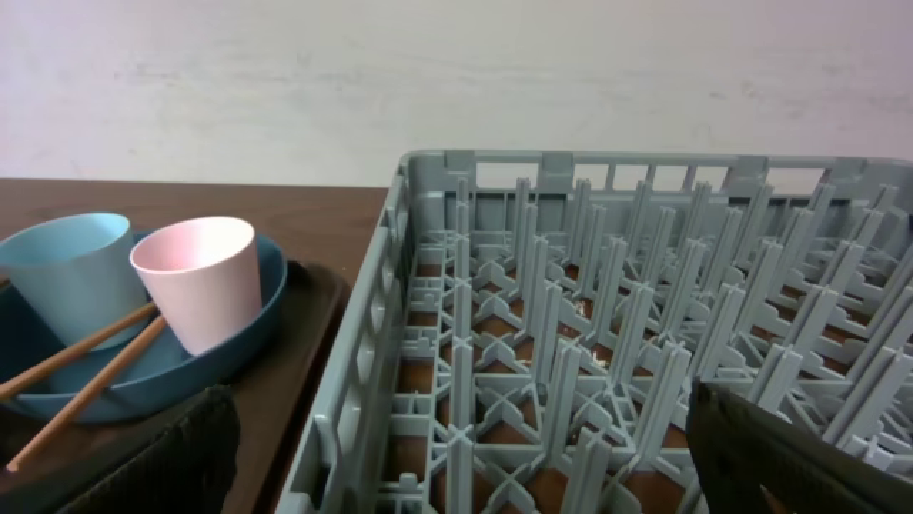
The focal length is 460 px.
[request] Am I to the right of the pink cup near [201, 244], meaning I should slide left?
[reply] yes
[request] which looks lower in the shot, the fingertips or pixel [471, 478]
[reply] In the shot, pixel [471, 478] appears lower than the fingertips.
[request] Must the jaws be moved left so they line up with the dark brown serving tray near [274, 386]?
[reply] yes
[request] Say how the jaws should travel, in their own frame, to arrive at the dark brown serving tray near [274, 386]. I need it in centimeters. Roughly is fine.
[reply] You'd move 12 centimetres left, 14 centimetres down and 17 centimetres forward.
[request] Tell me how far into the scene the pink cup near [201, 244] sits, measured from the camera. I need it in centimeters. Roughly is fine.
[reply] Estimated at 33 centimetres.
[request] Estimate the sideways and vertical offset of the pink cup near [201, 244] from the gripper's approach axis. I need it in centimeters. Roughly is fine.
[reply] The in-plane displacement from the gripper axis to the pink cup near [201, 244] amounts to 18 centimetres left and 6 centimetres down.
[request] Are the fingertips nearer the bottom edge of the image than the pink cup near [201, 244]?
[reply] Yes.
